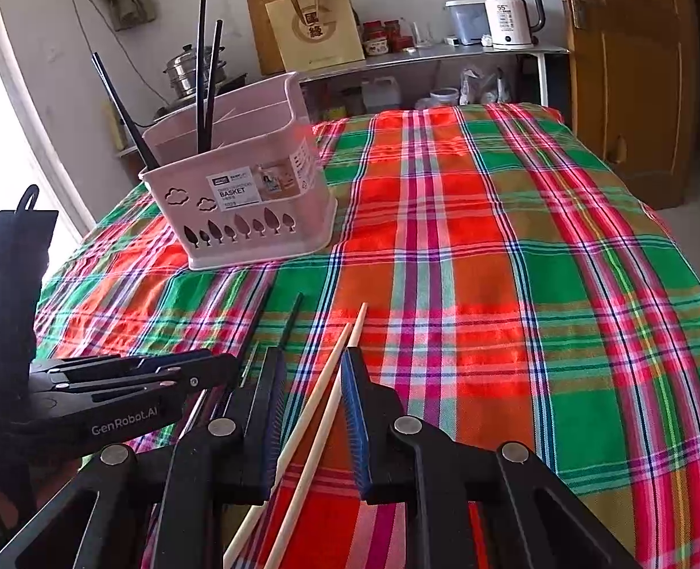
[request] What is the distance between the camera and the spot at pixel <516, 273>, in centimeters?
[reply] 22.3 centimeters
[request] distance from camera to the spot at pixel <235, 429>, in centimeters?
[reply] 7.5 centimeters
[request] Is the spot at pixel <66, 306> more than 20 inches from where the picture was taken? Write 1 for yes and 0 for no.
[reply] 0
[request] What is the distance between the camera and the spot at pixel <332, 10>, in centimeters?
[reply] 99.9 centimeters
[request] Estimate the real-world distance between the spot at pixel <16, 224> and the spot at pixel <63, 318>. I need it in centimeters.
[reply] 30.7 centimeters
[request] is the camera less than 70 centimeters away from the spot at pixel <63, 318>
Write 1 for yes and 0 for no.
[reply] 1
